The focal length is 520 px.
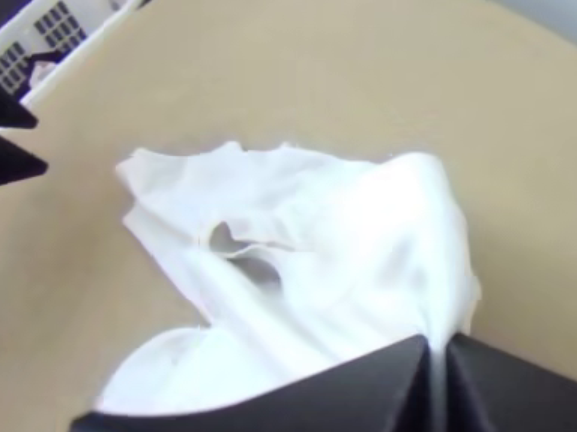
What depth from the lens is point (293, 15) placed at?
21.82 inches

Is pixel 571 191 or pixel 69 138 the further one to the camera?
pixel 69 138

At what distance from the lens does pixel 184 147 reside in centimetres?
50.4

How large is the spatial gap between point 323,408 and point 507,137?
1.220 feet

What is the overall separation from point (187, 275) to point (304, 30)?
0.288m

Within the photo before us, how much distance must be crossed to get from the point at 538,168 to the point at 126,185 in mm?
383

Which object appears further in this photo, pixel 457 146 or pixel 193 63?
pixel 193 63

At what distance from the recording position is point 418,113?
423 millimetres

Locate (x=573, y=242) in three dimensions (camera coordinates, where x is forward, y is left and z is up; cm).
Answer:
(31.9, -19.6, -1.9)

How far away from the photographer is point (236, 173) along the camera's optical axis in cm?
42.8

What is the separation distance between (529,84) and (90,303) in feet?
1.442

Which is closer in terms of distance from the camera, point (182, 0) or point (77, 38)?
point (182, 0)

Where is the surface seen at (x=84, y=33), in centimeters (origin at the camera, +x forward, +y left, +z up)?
(100.4, 46.0, 37.4)

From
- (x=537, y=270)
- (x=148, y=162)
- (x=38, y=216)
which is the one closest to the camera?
(x=537, y=270)

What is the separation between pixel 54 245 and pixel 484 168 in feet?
1.412

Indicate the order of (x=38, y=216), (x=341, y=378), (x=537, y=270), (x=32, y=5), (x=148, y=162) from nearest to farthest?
(x=341, y=378) < (x=537, y=270) < (x=148, y=162) < (x=38, y=216) < (x=32, y=5)

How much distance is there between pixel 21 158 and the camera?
41.1cm

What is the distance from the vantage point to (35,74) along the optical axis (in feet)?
2.508

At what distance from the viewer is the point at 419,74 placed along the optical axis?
44.6 centimetres

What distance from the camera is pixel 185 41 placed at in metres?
0.605

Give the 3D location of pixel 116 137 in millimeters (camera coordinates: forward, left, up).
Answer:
(557, 198, 85)

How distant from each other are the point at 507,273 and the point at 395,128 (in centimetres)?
16.0

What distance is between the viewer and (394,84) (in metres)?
0.449
